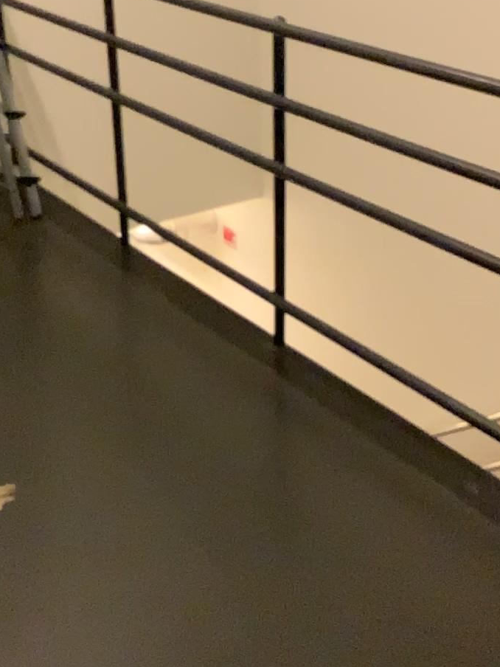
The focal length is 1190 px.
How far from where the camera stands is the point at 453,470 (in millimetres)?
2669

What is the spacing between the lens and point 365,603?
2.29m

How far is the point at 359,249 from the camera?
4.69 m

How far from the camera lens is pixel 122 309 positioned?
11.6 ft

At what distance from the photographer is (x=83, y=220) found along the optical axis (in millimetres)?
4296

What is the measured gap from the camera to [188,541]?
8.15 ft

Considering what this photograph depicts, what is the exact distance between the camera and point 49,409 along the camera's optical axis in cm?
300

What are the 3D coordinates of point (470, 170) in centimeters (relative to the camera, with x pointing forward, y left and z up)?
(240, -44, 33)

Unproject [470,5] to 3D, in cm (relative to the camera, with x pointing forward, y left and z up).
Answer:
(403, -75, 111)

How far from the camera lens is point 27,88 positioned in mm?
4614

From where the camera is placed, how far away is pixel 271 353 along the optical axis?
3.14 metres
